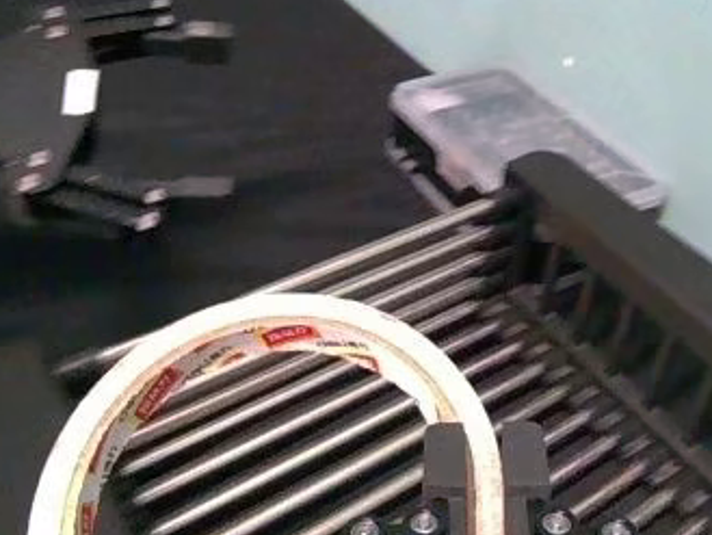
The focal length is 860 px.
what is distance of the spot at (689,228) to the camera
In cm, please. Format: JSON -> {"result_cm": 44.8}
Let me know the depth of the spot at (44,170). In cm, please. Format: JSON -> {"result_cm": 31.5}
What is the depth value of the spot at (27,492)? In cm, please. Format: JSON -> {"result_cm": 25.9}
